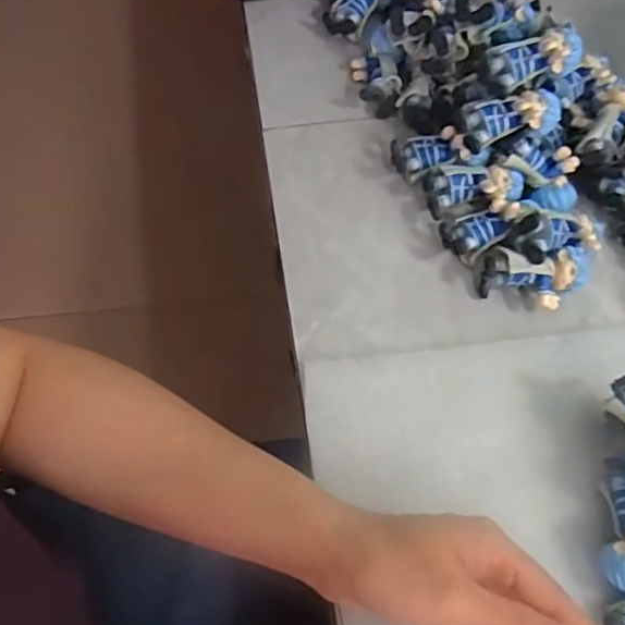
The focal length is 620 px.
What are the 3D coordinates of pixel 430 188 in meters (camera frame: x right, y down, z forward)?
(0.075, -0.078, 0.391)

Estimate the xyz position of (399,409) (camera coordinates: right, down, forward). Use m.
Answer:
(0.049, 0.055, 0.355)

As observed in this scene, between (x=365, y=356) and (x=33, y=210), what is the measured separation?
1.658 metres

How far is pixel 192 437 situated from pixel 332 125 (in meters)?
0.235

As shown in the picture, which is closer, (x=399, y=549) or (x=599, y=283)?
(x=399, y=549)

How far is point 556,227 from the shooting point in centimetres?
36.2

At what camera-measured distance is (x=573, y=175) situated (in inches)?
15.76

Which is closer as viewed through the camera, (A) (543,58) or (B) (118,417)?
(B) (118,417)

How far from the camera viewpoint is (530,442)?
0.351 metres

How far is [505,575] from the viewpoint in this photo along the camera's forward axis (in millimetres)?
269

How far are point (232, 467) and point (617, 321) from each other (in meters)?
0.252

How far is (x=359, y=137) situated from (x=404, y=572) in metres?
0.283

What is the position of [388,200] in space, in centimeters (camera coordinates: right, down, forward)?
(5.0, -7.3, 40.7)

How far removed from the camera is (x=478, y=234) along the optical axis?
37.7cm

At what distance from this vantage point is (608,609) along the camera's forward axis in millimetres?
314

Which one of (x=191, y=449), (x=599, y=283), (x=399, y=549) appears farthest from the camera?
(x=599, y=283)

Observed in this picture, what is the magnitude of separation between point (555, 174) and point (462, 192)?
0.060 m

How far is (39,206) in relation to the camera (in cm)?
178.4

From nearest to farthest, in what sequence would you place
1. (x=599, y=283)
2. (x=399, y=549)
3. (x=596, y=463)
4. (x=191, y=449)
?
(x=399, y=549) < (x=191, y=449) < (x=596, y=463) < (x=599, y=283)

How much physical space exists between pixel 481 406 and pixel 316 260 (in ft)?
0.427

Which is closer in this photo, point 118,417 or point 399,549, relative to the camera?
point 399,549

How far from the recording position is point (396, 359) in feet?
1.193

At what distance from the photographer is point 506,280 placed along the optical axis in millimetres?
373
